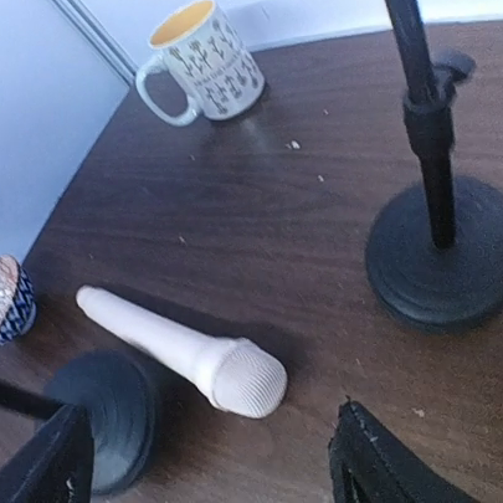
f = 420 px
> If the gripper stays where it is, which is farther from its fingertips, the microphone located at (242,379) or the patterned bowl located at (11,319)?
patterned bowl
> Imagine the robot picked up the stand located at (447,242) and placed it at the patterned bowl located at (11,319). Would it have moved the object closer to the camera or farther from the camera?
farther
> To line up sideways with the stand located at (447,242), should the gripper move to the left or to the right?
right
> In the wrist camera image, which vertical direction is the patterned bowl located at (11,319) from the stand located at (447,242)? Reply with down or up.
down
